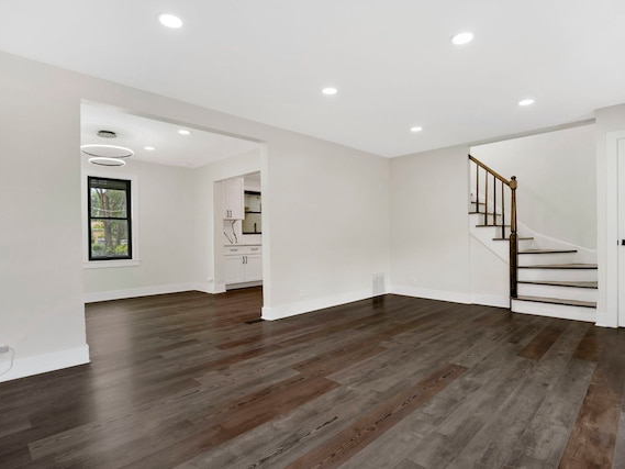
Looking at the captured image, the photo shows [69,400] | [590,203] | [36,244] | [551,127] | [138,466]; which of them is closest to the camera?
[138,466]

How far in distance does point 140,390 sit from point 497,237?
16.3 feet

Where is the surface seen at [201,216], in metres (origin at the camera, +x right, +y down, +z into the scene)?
(-2.34, -0.37, 7.27)

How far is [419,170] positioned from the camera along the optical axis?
5.94m

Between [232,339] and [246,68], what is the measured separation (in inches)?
107

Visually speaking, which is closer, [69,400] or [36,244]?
[69,400]

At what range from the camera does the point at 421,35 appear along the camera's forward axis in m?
2.43

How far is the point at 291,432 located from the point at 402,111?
348 cm

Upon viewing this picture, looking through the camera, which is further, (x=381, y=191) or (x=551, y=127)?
(x=381, y=191)

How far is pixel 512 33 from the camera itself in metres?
2.38

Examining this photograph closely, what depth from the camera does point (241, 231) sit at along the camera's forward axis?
7.81 m

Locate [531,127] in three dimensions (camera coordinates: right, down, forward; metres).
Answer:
(2.99, -1.46, 4.50)

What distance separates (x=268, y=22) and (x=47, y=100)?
2067mm

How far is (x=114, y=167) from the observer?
21.0 feet

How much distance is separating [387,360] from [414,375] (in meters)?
0.36

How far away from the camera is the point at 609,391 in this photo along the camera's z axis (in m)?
2.28

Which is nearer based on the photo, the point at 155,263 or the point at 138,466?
the point at 138,466

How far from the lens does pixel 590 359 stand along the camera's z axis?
2869 millimetres

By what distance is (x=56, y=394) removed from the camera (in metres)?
2.49

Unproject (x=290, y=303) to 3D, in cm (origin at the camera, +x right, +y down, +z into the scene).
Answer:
(-30, 97, 476)

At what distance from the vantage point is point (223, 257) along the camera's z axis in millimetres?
7079

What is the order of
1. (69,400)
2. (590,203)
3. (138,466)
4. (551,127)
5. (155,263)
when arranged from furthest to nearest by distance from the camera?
(155,263) → (590,203) → (551,127) → (69,400) → (138,466)

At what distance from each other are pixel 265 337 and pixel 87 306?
3751mm
